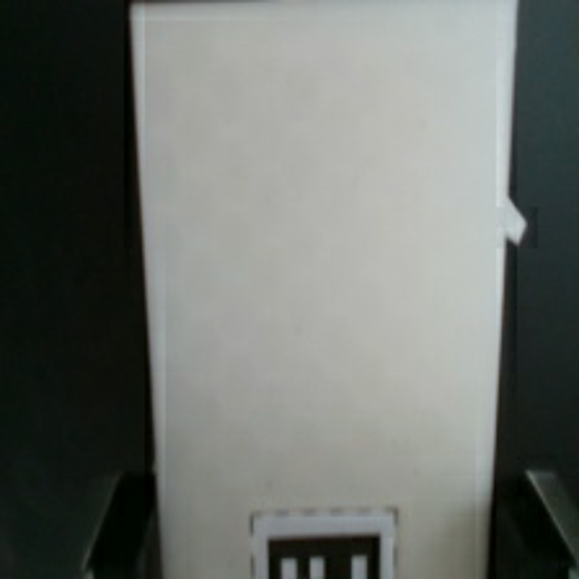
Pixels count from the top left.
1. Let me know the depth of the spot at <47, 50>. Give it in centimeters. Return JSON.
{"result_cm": 21.1}
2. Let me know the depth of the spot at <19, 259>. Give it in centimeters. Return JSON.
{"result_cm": 22.4}
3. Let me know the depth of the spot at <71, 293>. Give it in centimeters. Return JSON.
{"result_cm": 23.0}
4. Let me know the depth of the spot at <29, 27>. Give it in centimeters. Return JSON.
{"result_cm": 20.8}
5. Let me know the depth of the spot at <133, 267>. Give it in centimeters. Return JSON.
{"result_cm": 23.2}
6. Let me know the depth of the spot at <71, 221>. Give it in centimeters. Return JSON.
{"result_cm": 22.4}
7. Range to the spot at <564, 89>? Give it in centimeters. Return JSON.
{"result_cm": 24.4}
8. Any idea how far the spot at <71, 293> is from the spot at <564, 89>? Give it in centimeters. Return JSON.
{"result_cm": 29.5}
